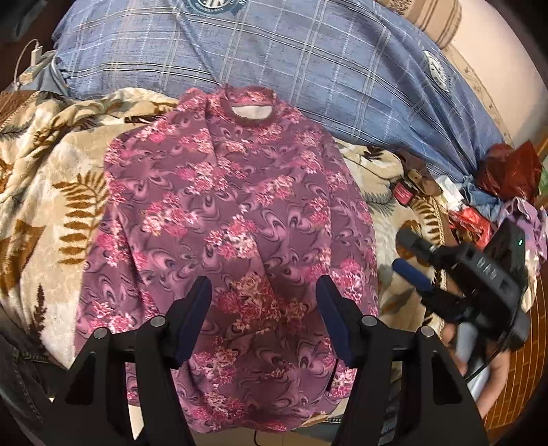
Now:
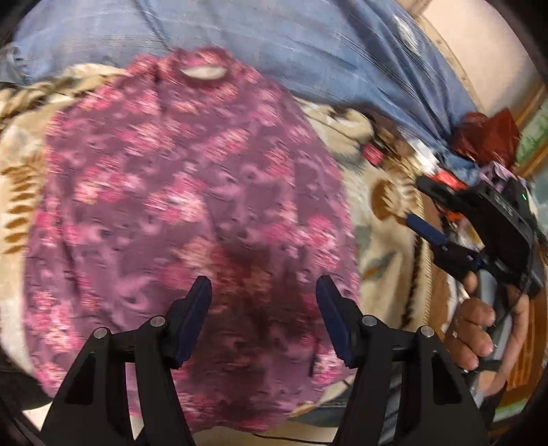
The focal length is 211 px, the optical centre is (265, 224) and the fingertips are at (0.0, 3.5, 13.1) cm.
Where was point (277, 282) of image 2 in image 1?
[310, 312]
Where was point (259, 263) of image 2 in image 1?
[298, 296]
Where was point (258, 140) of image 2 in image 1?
[302, 188]
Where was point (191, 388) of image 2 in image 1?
[230, 392]
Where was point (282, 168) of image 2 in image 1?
[321, 216]
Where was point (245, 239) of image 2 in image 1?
[288, 276]
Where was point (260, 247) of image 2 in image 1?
[300, 283]
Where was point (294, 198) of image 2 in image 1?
[330, 244]
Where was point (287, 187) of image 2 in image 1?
[325, 234]
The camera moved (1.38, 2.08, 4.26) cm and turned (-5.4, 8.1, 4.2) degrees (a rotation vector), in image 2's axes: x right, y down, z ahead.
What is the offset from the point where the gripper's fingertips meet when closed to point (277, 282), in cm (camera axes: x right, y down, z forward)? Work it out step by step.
In image 1: (310, 312)
Lens distortion: small
With the camera's turn undone = (310, 312) rotated by (5.4, -8.1, -4.2) degrees = (284, 286)
Shift in x = 284 - 277 = 7 px, too small to triangulate
Depth ≈ 17.6 cm
Right of the camera ≈ 1.1 cm
Down from the camera ≈ 5.0 cm
Offset = (right, down, depth) - fingertips = (1.1, 5.0, 17.6) - (0.0, 3.5, 13.1) = (1.1, 1.5, 4.5) cm
Would closing now pinch that exact spot? no
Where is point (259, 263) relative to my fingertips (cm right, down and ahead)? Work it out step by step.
In image 1: (298, 296)
Lens distortion: too large to triangulate
Depth ≈ 18.4 cm
Right of the camera = (x - centre x) * depth / focal length = (259 - 265) * 18.4 / 211 = -0.5 cm
Down from the camera = (y - centre y) * depth / focal length = (263 - 224) * 18.4 / 211 = 3.4 cm
Offset = (right, down, depth) - fingertips = (-0.5, 3.4, 18.4) - (0.0, 3.5, 13.1) = (-0.5, -0.1, 5.3) cm
Would closing now pinch that exact spot? no
